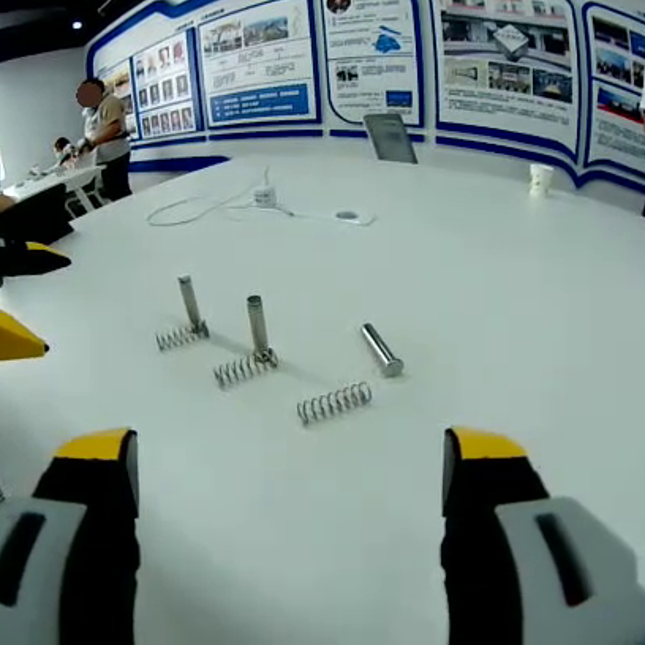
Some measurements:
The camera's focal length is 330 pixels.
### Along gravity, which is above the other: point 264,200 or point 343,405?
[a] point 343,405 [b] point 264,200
[b]

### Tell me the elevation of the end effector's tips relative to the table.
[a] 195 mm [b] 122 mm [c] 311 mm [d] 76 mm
[d]

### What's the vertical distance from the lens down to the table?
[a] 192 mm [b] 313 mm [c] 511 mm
[a]

